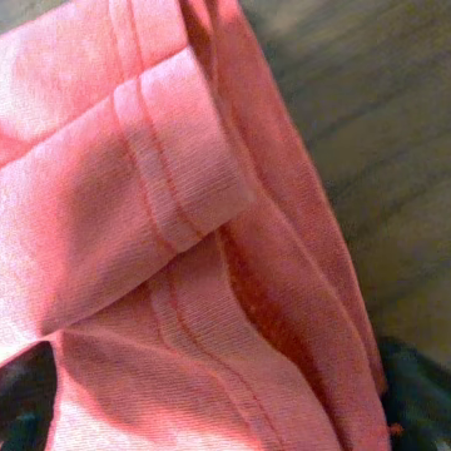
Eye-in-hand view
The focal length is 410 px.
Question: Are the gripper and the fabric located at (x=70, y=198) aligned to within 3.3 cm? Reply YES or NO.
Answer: NO

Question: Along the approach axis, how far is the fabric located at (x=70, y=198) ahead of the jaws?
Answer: The fabric located at (x=70, y=198) is 0.015 m ahead.

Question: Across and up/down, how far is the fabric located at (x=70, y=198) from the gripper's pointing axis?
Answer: Shift 0.033 m left and 0.038 m up.

